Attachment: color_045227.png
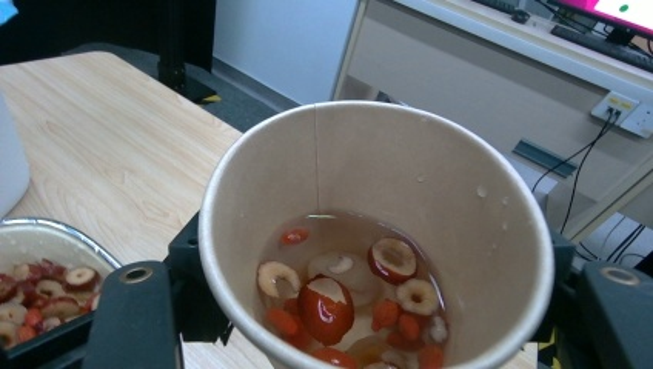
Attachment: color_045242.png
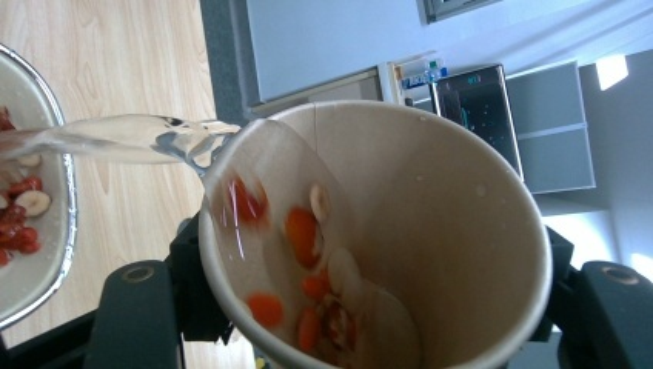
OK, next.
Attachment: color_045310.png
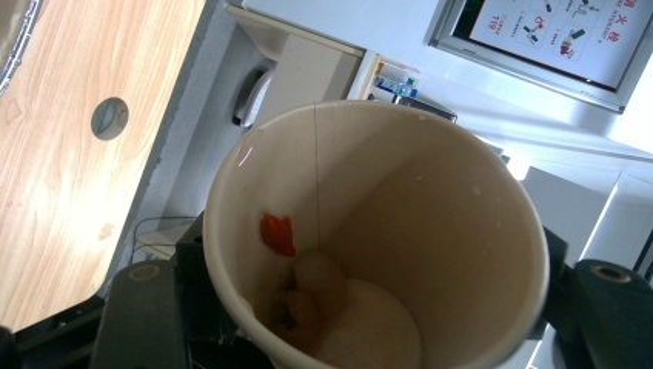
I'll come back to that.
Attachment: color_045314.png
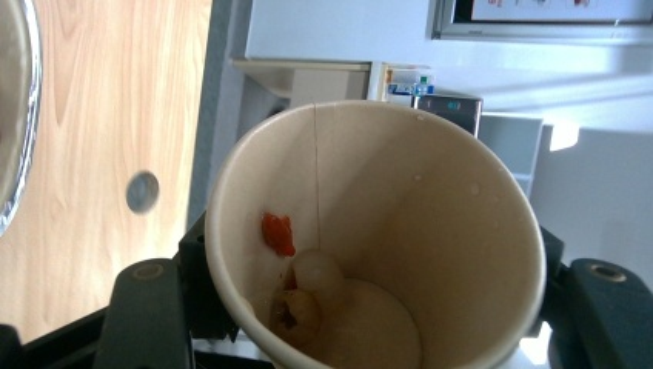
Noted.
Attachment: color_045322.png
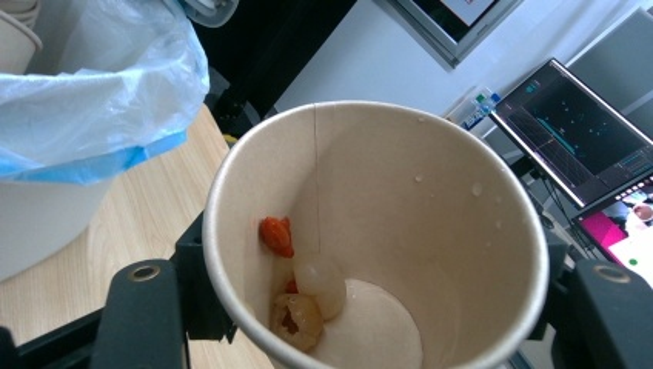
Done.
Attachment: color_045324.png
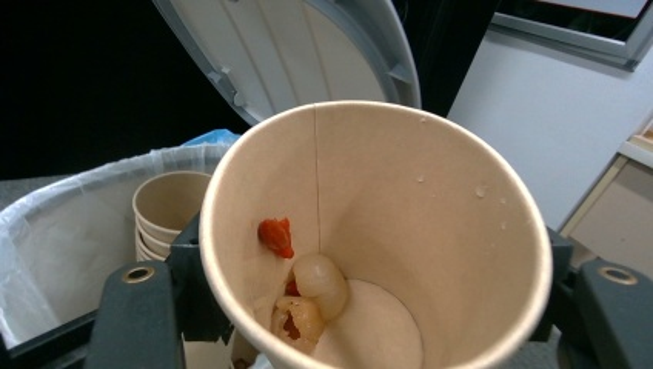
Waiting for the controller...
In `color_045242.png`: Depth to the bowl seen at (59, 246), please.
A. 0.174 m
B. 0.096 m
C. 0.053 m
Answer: A
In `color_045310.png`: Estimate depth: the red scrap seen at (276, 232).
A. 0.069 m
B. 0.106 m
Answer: B
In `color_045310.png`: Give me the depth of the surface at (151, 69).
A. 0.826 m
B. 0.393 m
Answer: B
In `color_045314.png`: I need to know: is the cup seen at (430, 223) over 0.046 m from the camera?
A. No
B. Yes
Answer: B
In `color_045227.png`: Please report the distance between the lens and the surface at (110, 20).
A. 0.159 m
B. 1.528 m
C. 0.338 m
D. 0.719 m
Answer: B
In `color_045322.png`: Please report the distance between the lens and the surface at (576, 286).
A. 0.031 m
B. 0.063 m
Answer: B
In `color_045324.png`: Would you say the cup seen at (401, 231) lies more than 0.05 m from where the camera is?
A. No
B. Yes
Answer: B
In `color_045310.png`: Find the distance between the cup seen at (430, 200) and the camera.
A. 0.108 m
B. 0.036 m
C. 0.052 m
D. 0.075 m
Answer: A
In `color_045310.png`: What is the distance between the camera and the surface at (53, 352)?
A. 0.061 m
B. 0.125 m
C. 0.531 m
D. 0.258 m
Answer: A
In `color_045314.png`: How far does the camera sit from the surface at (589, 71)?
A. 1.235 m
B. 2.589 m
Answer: A
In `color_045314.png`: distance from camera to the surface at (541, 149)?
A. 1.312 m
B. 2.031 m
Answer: B
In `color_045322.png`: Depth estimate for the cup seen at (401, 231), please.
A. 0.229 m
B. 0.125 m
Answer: B
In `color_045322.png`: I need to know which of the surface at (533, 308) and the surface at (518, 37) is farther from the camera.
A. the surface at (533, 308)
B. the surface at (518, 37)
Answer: B
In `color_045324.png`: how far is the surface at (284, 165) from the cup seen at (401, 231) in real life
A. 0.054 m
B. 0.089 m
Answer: A
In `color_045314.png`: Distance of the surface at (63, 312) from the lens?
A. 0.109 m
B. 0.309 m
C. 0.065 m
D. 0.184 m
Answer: B
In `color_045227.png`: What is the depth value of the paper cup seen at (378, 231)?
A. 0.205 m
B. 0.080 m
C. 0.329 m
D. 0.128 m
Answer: D
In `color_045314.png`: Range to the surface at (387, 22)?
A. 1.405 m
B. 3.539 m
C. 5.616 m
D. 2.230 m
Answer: A
